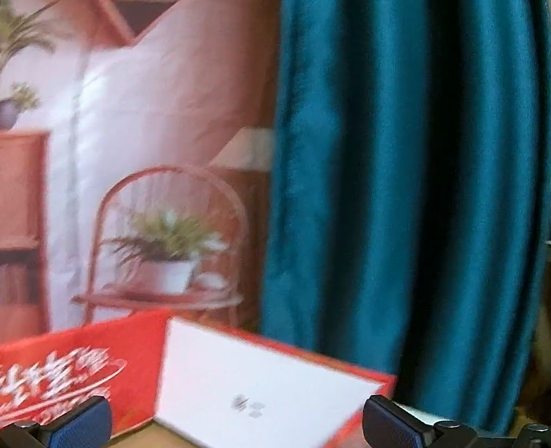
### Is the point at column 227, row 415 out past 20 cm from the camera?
Yes.

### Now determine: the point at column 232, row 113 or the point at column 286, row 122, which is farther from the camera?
The point at column 232, row 113.

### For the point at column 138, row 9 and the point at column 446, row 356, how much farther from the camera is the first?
49.0 cm.

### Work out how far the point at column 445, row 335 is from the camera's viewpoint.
51.8 cm.

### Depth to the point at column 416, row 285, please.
54.5 cm.

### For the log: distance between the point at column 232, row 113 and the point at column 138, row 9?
42.0 cm.

